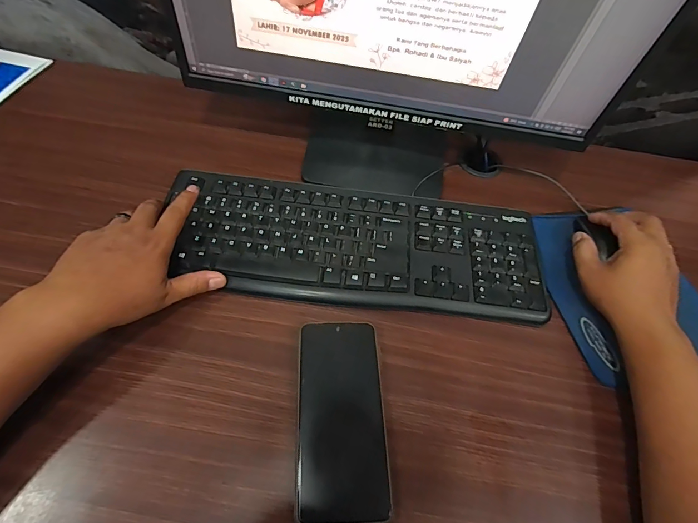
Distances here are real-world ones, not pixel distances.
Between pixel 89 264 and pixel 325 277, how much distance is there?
213 mm

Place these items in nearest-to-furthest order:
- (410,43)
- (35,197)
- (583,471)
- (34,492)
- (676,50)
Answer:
(34,492) < (583,471) < (410,43) < (35,197) < (676,50)

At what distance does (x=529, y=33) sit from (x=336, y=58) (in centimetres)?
19.6

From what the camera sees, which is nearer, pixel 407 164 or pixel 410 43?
pixel 410 43

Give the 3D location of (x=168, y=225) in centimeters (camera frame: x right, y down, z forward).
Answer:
(-17.9, -3.7, 36.5)

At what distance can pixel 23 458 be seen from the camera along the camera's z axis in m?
0.309

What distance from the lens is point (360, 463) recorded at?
1.041ft

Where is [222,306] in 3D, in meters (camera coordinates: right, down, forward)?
(-0.132, 0.046, 0.389)

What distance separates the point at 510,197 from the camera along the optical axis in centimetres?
50.4

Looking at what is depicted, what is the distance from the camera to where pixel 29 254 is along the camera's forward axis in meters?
0.432

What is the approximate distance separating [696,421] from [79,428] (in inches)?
20.11

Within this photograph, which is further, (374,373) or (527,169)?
(527,169)

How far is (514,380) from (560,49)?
332 mm

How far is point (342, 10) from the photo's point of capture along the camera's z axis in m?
0.365

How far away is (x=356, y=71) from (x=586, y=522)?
0.480 m

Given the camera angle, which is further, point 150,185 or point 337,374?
point 150,185

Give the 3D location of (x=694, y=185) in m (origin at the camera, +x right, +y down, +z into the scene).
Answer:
(0.519, -0.117, 0.570)

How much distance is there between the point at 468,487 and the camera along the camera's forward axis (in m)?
0.326

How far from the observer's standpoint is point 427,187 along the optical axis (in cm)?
49.5

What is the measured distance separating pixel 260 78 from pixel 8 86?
0.412m

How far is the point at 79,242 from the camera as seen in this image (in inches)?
12.94

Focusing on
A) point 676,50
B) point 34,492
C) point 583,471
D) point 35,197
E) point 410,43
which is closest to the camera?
point 34,492

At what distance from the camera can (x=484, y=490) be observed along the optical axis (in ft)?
1.071
